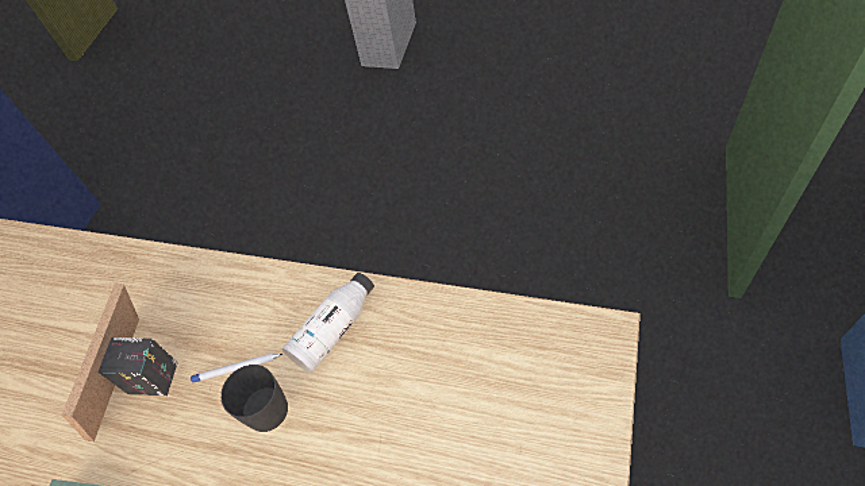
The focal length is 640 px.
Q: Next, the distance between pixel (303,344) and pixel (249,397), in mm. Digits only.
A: 96
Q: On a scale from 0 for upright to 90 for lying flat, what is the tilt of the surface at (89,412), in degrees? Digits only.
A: 17
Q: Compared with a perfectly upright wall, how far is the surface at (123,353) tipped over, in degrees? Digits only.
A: 90
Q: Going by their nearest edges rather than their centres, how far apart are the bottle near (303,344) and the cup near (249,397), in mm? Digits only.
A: 34
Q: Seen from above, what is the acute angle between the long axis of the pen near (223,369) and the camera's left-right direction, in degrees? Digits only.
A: 14
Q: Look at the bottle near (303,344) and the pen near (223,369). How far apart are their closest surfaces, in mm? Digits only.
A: 14
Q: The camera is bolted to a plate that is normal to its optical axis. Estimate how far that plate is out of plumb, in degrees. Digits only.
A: 55
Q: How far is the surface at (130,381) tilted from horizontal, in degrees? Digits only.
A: 90
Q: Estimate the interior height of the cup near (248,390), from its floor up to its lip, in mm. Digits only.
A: 58
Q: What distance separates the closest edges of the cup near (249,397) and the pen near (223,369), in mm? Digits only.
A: 35
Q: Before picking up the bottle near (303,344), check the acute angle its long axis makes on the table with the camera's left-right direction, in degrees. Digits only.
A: 54
